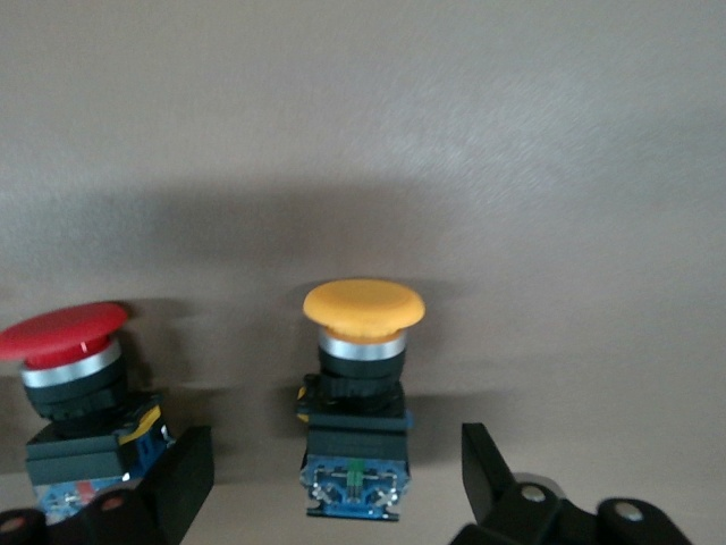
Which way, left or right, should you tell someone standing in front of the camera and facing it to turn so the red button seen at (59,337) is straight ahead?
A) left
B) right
B
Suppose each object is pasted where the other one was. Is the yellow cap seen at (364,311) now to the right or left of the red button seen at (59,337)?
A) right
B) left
B
